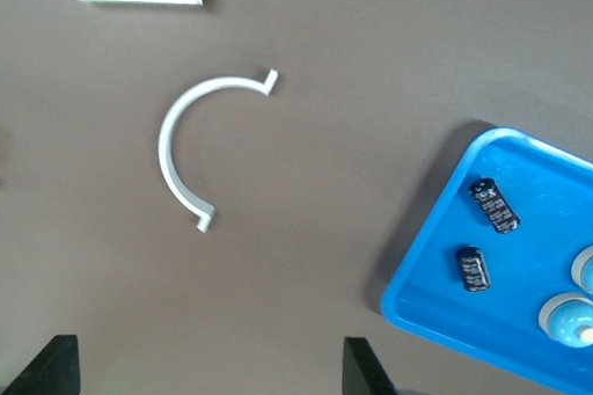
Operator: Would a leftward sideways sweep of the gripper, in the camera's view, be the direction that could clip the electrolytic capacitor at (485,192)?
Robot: no
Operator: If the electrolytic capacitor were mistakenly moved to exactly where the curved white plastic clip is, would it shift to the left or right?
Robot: left
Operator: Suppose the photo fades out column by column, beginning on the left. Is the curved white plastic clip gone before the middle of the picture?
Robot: yes
